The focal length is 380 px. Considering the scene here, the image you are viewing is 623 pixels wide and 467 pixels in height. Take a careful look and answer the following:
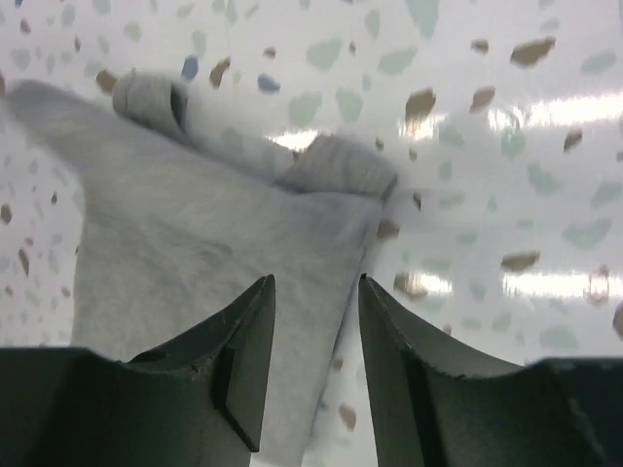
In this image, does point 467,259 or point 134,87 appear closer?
point 467,259

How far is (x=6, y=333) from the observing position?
384mm

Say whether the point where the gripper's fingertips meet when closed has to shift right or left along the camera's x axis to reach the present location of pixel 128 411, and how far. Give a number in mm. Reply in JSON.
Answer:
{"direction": "left", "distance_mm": 20}

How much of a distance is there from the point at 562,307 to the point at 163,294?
0.26m

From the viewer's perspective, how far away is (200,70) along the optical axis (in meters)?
0.24

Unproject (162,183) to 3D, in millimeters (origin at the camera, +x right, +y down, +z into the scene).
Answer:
(-104, -37, 253)

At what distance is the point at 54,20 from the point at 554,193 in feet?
1.14

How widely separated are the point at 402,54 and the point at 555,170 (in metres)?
0.10

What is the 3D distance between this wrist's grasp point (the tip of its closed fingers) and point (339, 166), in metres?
0.10

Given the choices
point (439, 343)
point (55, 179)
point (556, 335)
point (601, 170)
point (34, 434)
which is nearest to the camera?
point (34, 434)

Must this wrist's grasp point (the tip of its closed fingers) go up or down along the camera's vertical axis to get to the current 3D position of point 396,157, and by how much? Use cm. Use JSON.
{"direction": "up", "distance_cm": 6.5}

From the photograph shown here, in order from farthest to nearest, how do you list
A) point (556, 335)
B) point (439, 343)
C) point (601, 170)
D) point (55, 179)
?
point (55, 179) → point (556, 335) → point (601, 170) → point (439, 343)

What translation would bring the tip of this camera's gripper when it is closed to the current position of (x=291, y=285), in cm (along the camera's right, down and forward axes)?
(-1.7, 1.2, 10.1)

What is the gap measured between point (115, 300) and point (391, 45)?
0.28 meters

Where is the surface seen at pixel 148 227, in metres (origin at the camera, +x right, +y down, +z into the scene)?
(-0.122, -0.009, 0.272)

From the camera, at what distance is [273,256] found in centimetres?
24.6

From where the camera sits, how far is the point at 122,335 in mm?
314

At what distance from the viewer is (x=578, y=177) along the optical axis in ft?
0.63

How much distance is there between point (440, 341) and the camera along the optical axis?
0.274 ft

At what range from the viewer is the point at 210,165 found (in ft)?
0.80

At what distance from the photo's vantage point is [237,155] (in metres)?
0.25

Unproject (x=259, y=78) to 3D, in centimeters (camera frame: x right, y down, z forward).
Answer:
(-3.7, -9.8, 23.3)

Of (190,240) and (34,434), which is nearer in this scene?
(34,434)

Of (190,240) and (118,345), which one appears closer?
(190,240)

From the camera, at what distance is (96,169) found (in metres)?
0.27

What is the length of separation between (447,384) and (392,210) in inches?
7.31

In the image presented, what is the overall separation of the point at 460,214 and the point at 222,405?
0.18 m
